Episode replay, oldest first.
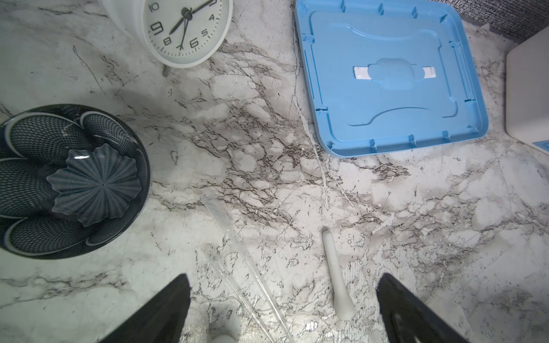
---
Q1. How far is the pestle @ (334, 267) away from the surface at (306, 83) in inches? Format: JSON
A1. {"answer_in": 9}

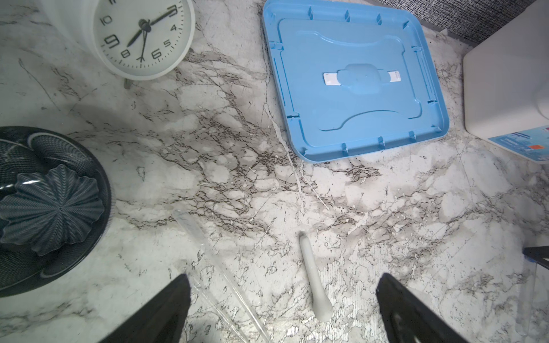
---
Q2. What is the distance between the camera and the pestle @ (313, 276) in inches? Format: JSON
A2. {"answer_in": 10}

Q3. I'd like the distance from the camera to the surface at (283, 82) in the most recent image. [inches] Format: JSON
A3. {"answer_in": 11}

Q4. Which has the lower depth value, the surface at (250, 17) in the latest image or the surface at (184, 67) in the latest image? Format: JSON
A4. {"answer": "surface at (184, 67) in the latest image"}

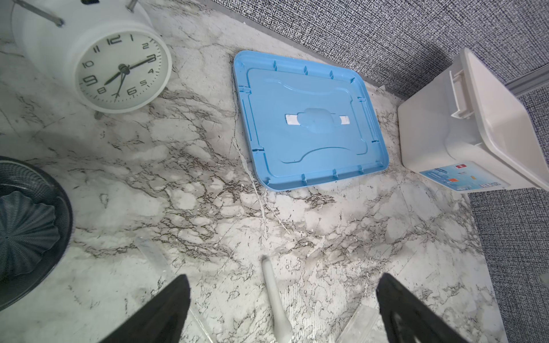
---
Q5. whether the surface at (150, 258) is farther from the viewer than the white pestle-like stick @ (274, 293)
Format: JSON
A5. {"answer": false}

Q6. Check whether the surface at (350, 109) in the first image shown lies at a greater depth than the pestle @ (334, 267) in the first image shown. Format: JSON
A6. {"answer": true}

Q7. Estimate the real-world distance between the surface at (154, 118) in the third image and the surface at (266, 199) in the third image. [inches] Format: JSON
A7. {"answer_in": 8}

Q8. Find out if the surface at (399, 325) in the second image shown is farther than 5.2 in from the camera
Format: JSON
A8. {"answer": false}

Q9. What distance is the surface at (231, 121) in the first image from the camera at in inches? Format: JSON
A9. {"answer_in": 10}

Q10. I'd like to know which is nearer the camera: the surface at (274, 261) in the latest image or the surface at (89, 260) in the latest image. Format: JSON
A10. {"answer": "surface at (89, 260) in the latest image"}

